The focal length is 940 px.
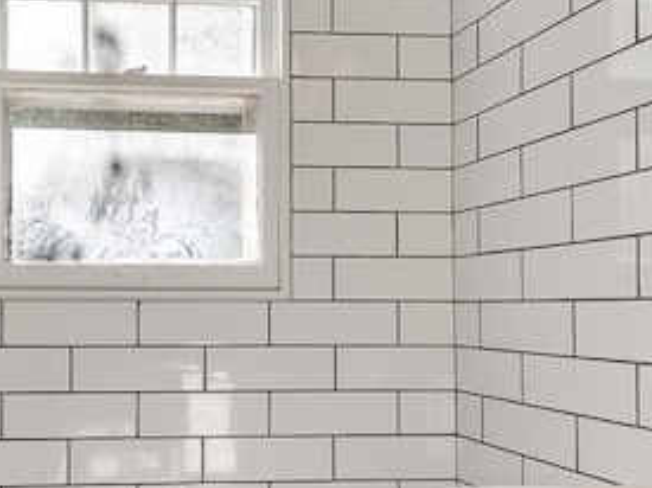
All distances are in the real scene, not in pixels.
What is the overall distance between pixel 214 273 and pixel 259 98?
0.44m

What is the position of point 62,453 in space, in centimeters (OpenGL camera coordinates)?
(-60, -48, -205)

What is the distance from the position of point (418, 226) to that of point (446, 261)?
0.37 feet

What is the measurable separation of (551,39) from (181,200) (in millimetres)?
883

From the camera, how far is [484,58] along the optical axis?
87.0 inches

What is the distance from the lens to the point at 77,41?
2209 millimetres

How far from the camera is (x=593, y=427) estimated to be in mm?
1768

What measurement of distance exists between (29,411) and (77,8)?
38.0 inches

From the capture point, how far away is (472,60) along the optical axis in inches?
89.2

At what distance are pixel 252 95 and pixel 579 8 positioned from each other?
770 mm

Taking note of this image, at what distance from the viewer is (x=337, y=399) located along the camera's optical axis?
224cm

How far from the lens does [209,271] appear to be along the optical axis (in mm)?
2179

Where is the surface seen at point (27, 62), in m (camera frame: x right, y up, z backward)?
(-0.71, 0.43, -2.17)

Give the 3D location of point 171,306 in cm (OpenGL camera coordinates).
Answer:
(-36, -15, -214)

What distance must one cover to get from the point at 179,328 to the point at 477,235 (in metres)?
0.71

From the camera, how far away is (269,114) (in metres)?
2.26

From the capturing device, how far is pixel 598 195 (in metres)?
1.78

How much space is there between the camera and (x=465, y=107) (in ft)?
7.54
